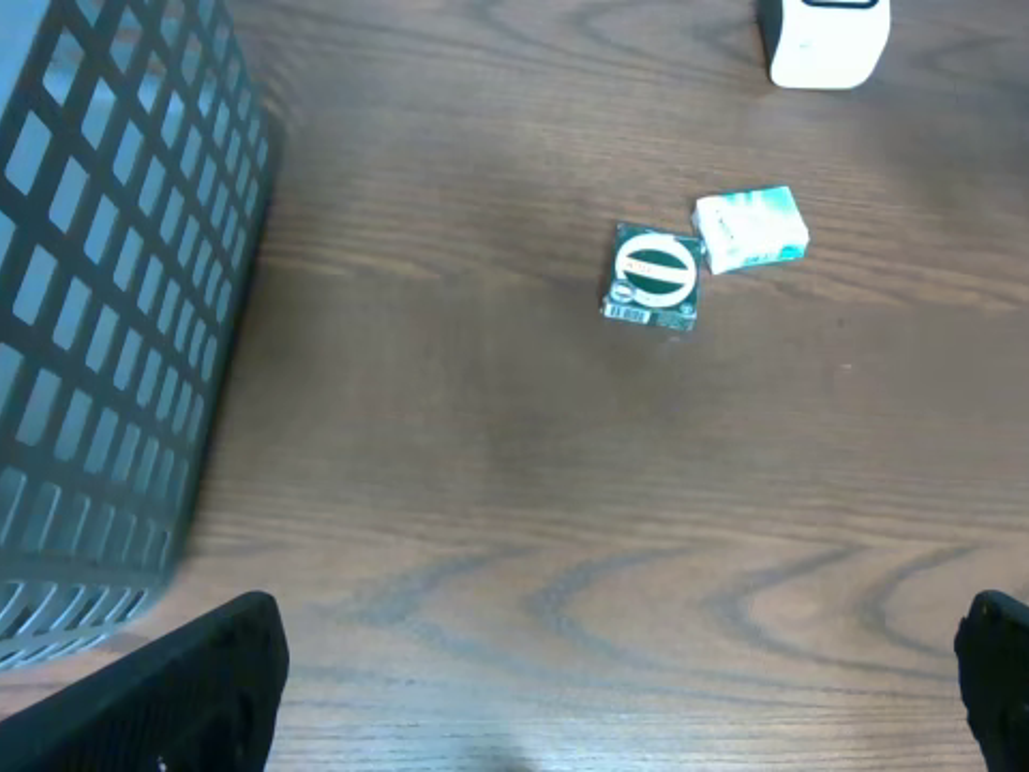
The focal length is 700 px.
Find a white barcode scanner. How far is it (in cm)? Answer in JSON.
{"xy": [822, 33], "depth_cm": 53.7}
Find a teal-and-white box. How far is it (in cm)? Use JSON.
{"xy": [751, 226], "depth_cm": 49.3}
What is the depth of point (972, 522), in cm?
47.4
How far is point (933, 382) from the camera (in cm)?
50.6
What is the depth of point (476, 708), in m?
0.396
